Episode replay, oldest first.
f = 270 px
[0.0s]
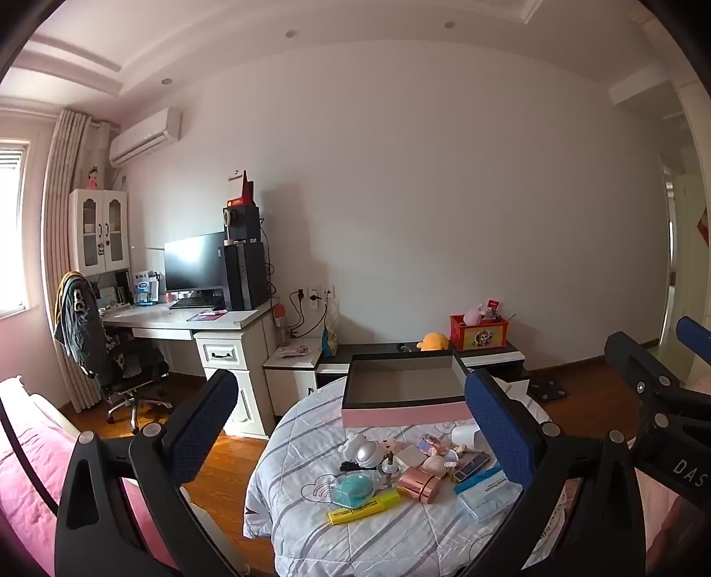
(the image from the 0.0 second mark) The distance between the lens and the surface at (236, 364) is four feet.
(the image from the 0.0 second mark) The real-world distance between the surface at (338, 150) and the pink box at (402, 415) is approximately five feet.
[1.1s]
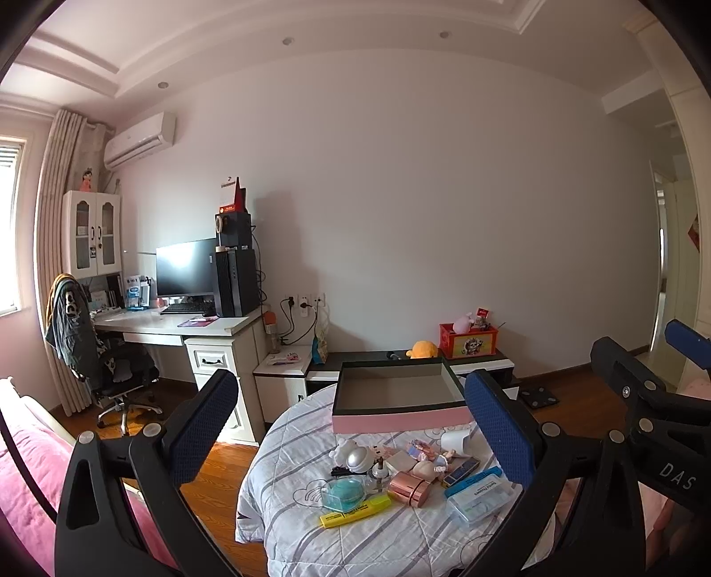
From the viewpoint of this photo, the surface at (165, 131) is five feet away.
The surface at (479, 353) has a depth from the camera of five feet.
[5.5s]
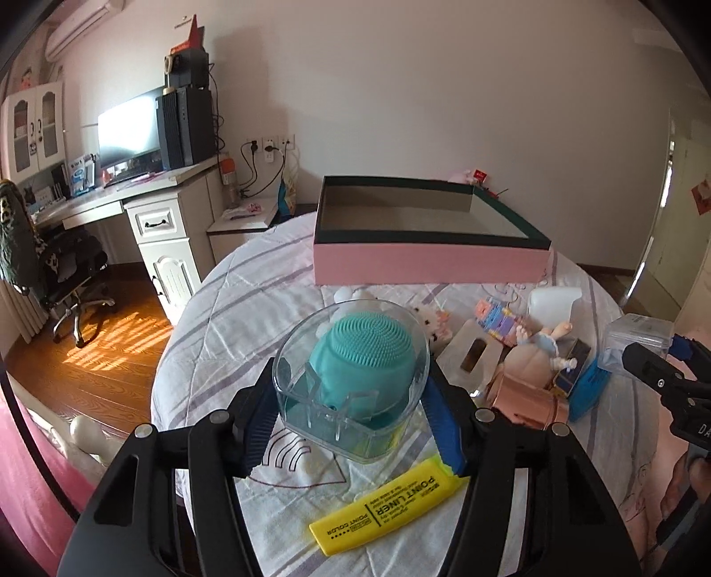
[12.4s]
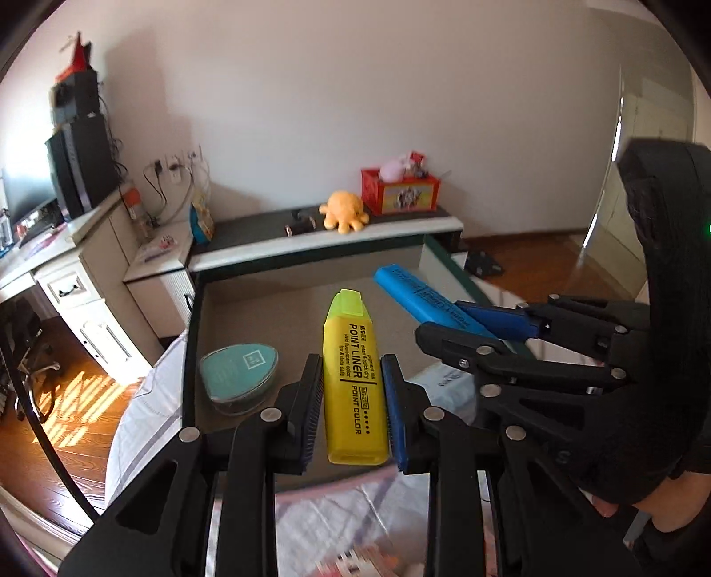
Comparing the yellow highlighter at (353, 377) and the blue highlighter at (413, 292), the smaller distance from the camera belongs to the yellow highlighter.
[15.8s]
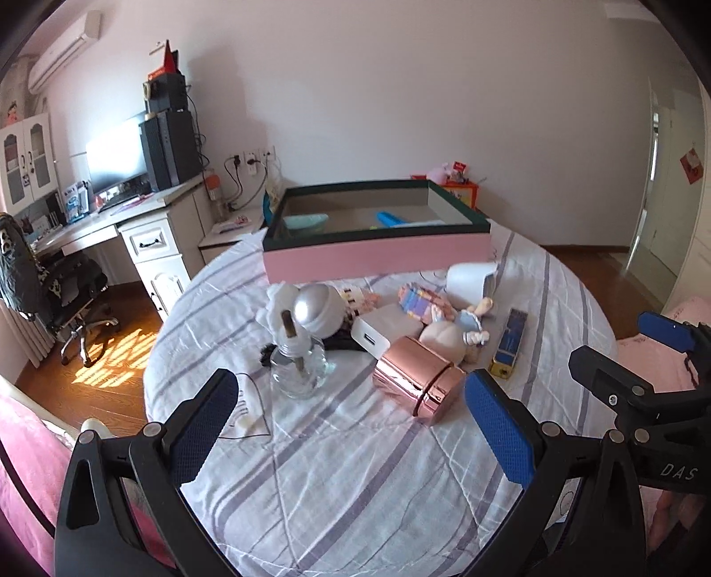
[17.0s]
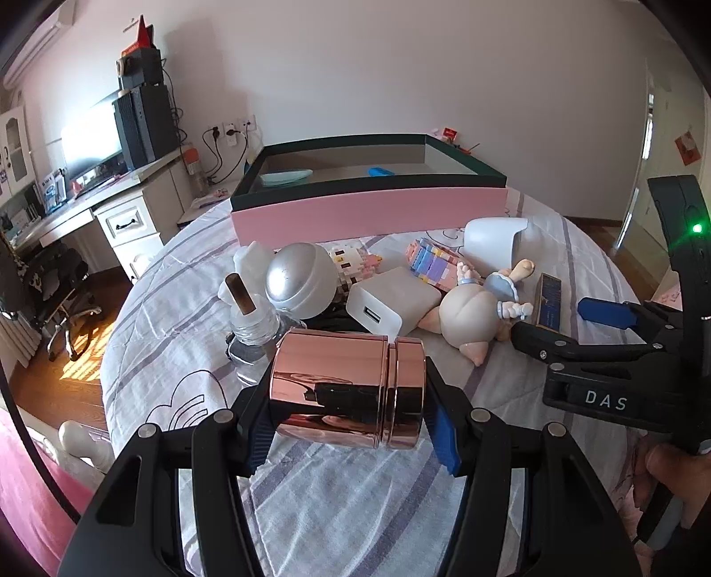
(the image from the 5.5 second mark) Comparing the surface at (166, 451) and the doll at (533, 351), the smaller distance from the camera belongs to the surface at (166, 451).
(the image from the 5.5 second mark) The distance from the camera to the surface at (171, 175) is three feet.
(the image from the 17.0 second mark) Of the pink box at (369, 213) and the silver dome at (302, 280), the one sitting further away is the pink box.
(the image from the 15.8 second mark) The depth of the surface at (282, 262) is one foot.
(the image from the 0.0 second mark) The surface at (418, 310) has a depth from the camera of six feet.
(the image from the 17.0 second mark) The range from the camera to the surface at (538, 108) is four feet.
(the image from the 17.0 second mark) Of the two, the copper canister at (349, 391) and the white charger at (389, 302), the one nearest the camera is the copper canister.
